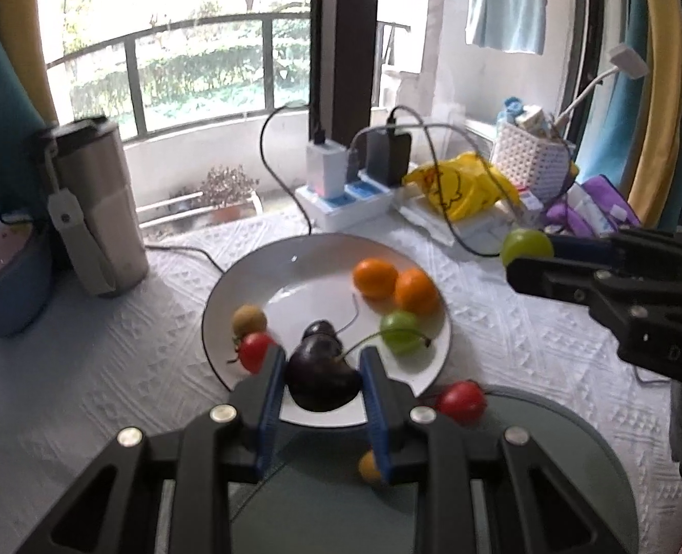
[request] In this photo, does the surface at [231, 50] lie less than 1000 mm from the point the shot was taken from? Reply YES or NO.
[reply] NO.
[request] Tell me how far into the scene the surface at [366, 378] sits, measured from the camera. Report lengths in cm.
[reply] 10 cm.
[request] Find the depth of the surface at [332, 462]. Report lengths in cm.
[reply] 16 cm.
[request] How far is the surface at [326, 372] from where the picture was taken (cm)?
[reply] 11 cm.
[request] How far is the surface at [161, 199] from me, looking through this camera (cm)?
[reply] 150 cm.
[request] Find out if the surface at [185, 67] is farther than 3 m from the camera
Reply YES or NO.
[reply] NO.
